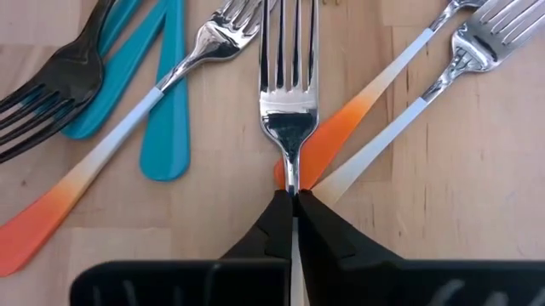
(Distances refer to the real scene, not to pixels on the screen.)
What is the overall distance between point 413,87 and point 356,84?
0.025 metres

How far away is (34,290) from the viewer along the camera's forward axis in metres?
0.106

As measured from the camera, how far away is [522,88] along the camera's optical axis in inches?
4.81

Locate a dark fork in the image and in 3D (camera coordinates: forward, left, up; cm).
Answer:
(43,93), at (11.0, 9.2, 2.4)

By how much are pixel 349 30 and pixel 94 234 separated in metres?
0.138

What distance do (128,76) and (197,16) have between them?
0.131 ft

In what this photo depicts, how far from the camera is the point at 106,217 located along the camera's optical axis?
110 mm

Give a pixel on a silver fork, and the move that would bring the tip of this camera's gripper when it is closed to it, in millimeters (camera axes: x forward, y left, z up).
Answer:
(289, 124), offset (4, 3, 31)

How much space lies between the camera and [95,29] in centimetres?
11.5

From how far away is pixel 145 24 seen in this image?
0.387 ft

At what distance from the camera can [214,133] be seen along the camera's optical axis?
0.116 meters

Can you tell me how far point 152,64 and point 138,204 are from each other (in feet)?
0.195

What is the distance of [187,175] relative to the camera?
0.371 feet

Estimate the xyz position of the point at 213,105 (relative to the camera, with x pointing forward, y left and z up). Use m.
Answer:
(0.117, 0.024, 0.021)

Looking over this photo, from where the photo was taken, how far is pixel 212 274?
35mm

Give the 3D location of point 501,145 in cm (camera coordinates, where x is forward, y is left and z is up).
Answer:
(11.9, -10.0, 0.4)
